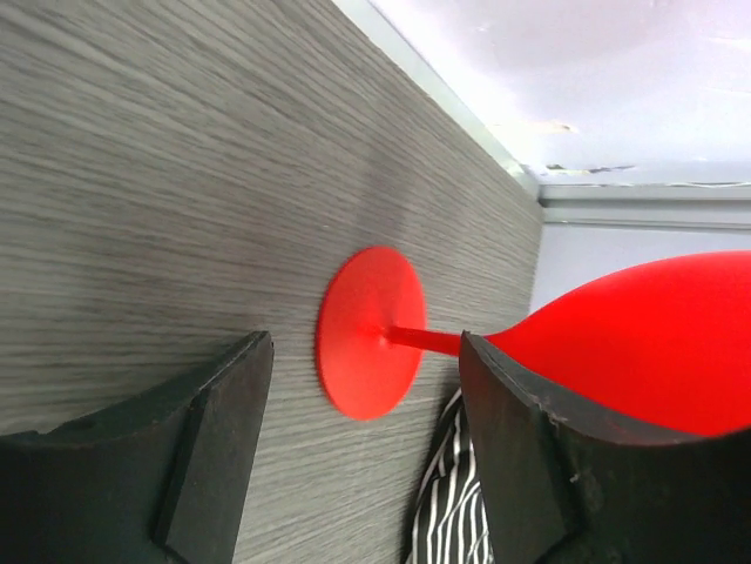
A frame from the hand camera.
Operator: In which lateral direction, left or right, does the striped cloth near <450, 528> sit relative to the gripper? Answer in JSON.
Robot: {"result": "right"}
